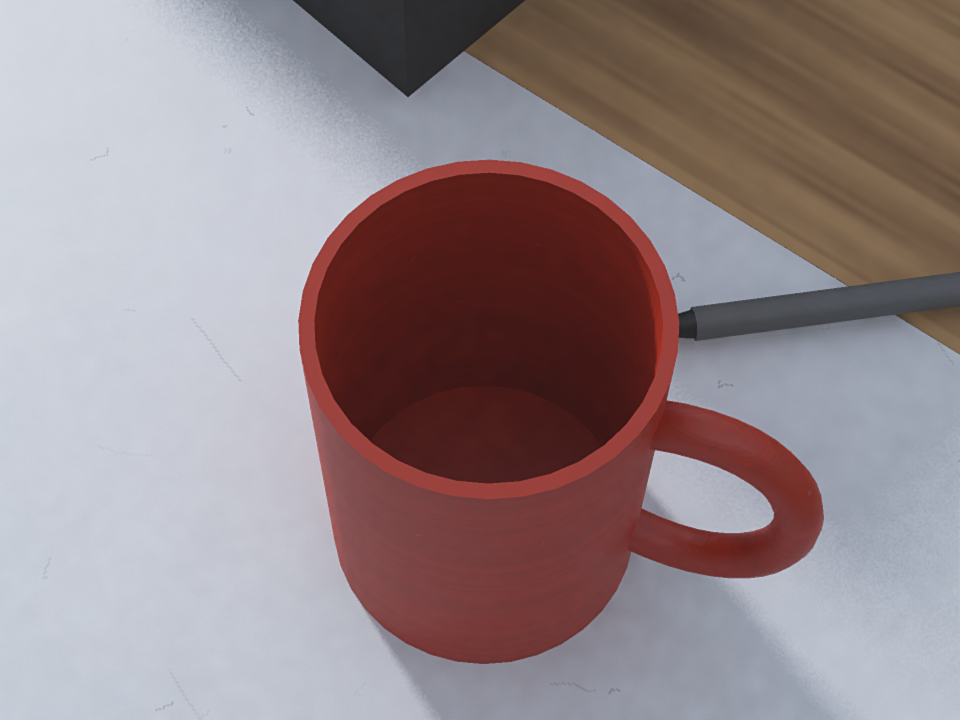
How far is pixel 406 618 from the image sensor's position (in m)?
0.405

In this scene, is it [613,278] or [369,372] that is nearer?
[613,278]

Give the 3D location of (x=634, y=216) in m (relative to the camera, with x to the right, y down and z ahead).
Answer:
(0.040, -0.037, 0.473)

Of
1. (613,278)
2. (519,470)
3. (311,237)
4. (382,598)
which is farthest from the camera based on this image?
(311,237)

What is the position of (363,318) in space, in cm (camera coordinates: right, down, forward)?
(-2.4, -0.9, 38.7)

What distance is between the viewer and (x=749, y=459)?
13.76 inches

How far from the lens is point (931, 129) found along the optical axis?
0.484 meters

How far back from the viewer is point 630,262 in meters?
0.360

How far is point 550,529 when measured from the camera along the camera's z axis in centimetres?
34.9

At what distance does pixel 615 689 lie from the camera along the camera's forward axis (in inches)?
16.46

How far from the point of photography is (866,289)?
454mm

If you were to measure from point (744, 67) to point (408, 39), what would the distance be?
0.093 m

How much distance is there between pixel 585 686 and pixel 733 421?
9.5cm

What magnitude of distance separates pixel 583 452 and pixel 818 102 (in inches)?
4.77

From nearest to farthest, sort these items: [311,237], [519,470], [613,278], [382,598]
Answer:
[613,278]
[382,598]
[519,470]
[311,237]

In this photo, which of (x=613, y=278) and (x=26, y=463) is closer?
(x=613, y=278)

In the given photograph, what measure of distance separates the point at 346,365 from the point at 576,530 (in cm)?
6.7

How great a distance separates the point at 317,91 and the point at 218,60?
0.094 ft

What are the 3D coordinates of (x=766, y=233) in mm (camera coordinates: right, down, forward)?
(73, -32, 470)

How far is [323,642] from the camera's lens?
42.2cm

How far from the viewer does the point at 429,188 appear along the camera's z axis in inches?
14.20

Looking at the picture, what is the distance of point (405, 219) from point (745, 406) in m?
0.121

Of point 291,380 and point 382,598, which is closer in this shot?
point 382,598
